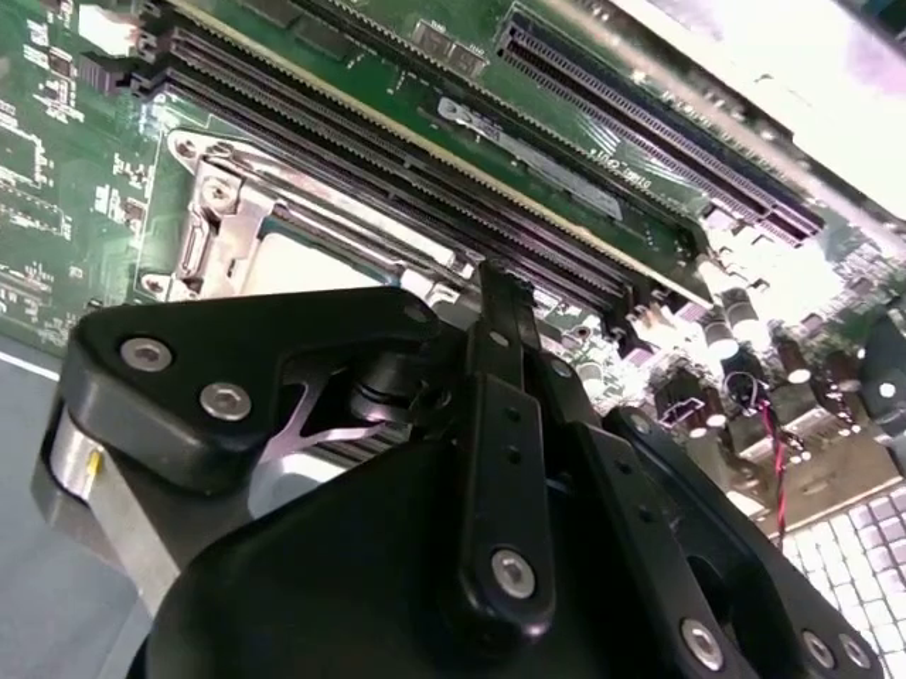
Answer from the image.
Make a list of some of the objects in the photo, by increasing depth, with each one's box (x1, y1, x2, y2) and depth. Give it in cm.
green RAM module: [171, 0, 709, 306], 12.9 cm
white grid panel: [784, 487, 906, 679], 15.6 cm
red and black wire: [760, 402, 787, 549], 16.3 cm
green motherboard: [0, 0, 902, 354], 16.4 cm

